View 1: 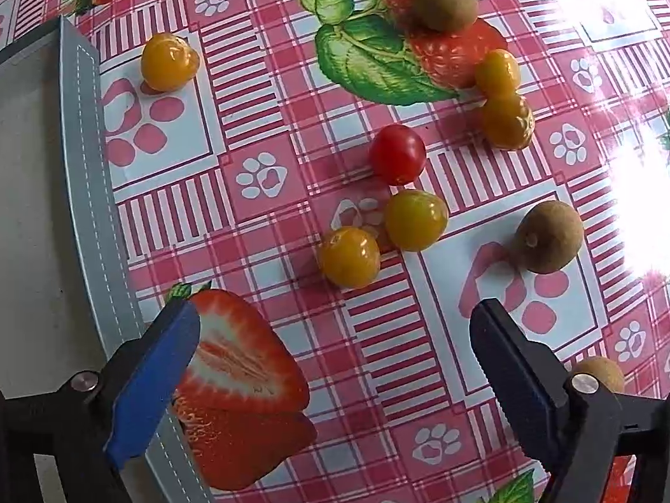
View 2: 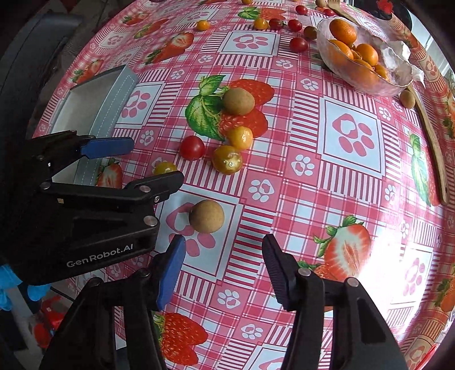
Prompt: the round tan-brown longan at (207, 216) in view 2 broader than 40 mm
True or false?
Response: false

